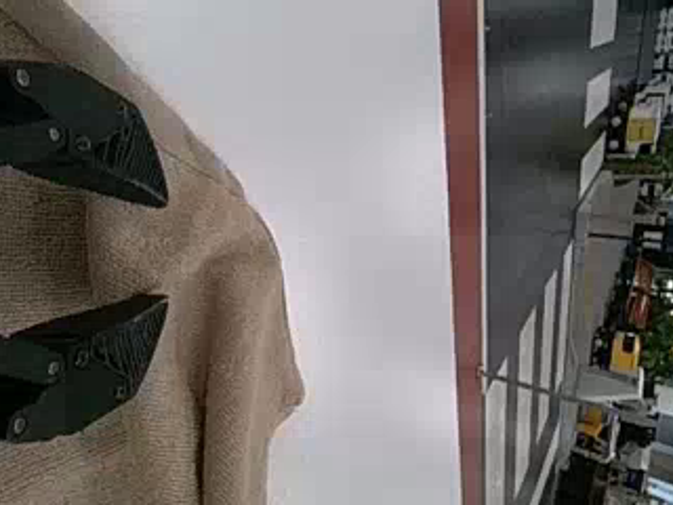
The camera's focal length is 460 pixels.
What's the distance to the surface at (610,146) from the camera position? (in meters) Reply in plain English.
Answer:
The estimated depth of the surface at (610,146) from the camera is 7.63 m.
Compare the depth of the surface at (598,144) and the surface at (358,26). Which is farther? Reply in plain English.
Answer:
When the surface at (598,144) and the surface at (358,26) are compared by camera distance, the farther is the surface at (598,144).
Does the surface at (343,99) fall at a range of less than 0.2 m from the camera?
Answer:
no
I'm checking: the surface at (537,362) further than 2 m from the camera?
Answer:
yes
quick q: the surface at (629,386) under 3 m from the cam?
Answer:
no
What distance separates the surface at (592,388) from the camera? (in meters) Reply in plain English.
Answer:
Relative to the camera, the surface at (592,388) sits at a depth of 6.73 m.
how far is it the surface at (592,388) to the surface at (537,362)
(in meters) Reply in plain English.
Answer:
The distance of the surface at (592,388) from the surface at (537,362) is about 2.41 m.
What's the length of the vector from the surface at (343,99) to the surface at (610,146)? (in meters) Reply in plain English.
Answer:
A string stretched from the surface at (343,99) to the surface at (610,146) would measure 8.75 m.
